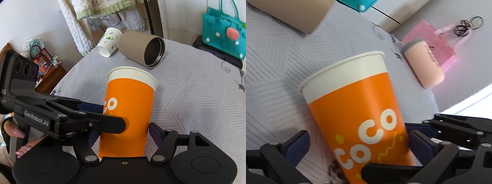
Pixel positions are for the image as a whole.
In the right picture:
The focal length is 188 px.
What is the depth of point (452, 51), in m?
0.81
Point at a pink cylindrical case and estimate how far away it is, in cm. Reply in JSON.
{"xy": [423, 65], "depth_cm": 39.3}
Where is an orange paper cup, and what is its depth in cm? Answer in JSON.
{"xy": [355, 114], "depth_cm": 12.8}
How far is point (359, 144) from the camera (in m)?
0.13
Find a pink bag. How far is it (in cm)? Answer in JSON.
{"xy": [433, 44], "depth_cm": 88.4}
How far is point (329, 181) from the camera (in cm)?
15.4
